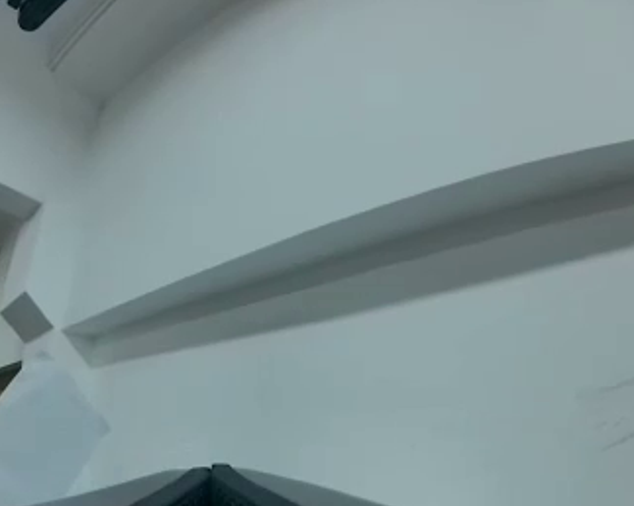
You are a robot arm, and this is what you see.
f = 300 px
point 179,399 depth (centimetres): 76.5
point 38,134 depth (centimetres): 116.1
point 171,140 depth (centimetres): 107.0
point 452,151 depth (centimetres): 63.2
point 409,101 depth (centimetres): 72.8
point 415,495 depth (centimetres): 50.7
